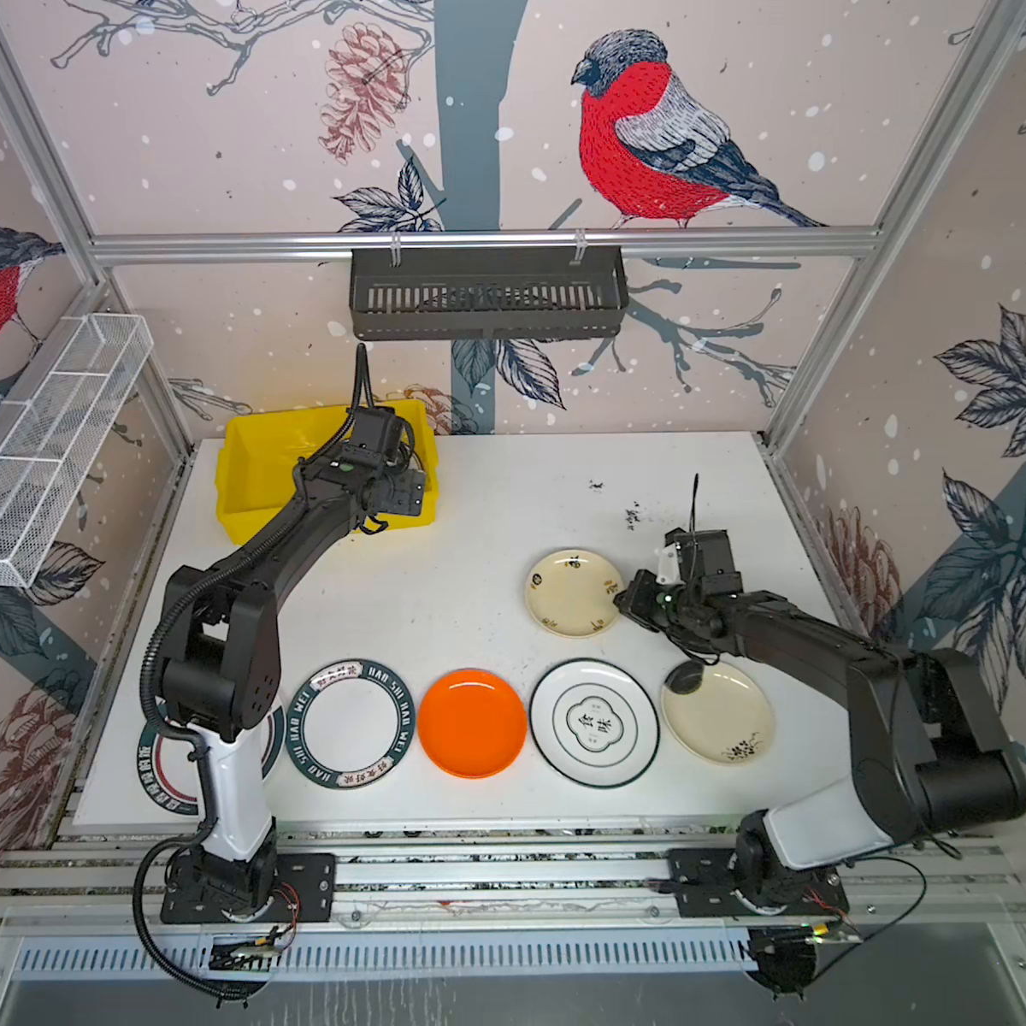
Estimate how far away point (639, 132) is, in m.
0.882
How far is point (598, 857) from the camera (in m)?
0.774
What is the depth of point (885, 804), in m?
0.466
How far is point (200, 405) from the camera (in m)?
1.235
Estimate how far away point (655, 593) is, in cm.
84.3
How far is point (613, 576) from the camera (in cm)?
97.4
